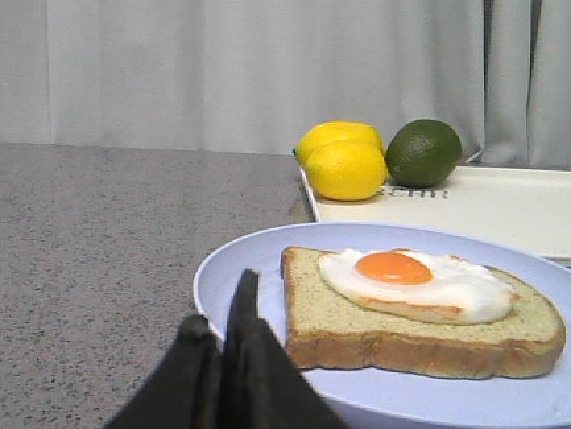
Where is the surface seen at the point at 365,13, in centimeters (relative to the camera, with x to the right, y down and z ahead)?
(9.0, -22.8, 74.8)

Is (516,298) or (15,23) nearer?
(516,298)

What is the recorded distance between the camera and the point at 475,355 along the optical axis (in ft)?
1.016

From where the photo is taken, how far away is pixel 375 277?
0.348 metres

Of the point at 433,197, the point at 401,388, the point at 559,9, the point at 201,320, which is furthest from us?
the point at 559,9

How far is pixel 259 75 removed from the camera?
763mm

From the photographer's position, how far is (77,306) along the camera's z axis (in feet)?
1.211

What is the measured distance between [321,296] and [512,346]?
0.094 m

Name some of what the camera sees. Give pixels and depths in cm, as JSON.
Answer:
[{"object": "sandwich", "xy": [423, 312], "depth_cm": 32.2}]

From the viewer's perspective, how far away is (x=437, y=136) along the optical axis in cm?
64.1

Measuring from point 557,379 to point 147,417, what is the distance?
11.32 inches

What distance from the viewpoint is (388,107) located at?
2.590 ft

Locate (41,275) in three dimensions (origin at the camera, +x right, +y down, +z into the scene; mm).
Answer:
(-158, 39, 408)

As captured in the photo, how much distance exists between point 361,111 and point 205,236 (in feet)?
1.170

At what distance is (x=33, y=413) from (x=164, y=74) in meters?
0.543

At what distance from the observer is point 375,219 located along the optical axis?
559 mm

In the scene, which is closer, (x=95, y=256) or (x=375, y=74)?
(x=95, y=256)

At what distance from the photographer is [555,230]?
0.562m
